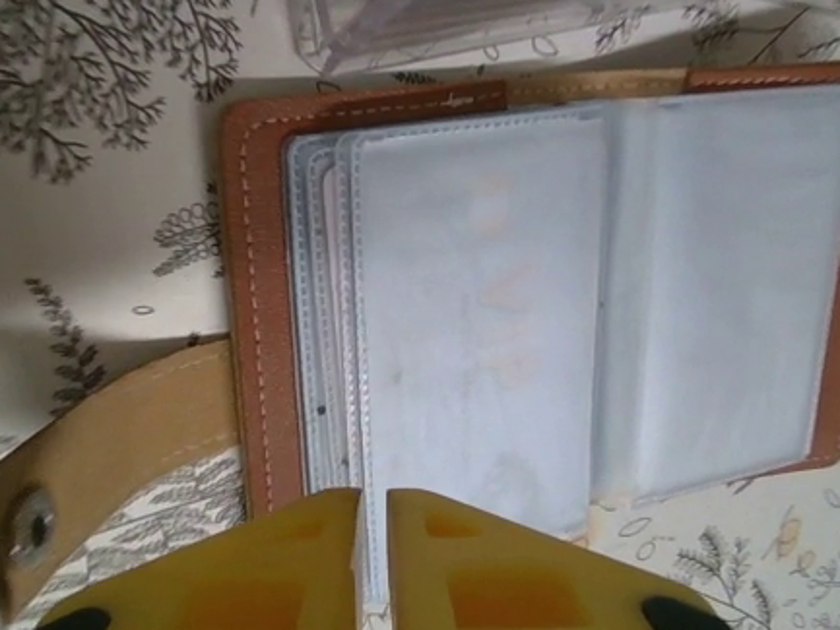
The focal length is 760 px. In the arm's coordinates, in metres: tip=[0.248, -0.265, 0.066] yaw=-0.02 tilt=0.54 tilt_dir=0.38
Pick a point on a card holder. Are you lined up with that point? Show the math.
Card holder: pixel (262, 342)
Spot straight below the gripper: (247, 386)
Offset right in the image ≈ 0.003 m
Offset up in the image ≈ 0.008 m
Image right, in the arm's axes = (cos(yaw), sin(yaw)) = (cos(-0.02), sin(-0.02)) = (1.000, -0.020)
Image up, in the arm's axes = (-sin(yaw), cos(yaw)) = (0.020, 1.000)
Move = offset right * image right + offset up * image up = 0.003 * (1.000, -0.020) + 0.008 * (0.020, 1.000) = (0.003, 0.008) m
Goal = tip + move = (0.248, -0.265) + (0.003, 0.008) = (0.251, -0.257) m
Distance to move = sqrt(0.003^2 + 0.008^2) = 0.009 m
Lined up (within 0.02 m)? 0.009 < 0.02, so yes
